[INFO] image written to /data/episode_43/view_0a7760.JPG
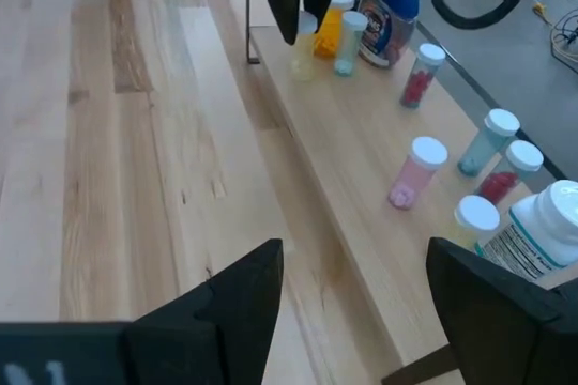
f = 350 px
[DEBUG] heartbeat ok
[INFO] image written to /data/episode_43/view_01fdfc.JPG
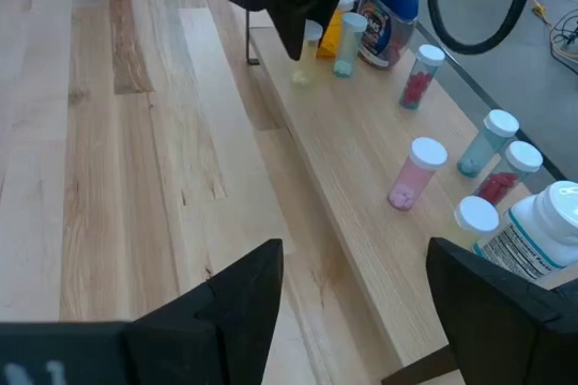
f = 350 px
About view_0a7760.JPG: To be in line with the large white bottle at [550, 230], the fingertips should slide 13cm right.
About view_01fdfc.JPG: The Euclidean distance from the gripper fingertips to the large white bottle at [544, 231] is 16cm.
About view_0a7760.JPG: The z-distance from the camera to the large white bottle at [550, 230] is 21cm.
